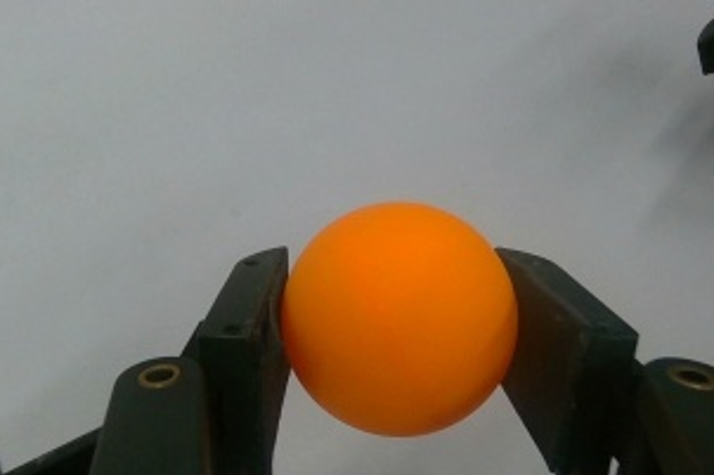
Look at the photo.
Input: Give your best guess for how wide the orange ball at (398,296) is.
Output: around 4.0 centimetres
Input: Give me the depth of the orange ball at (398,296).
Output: around 8.3 centimetres
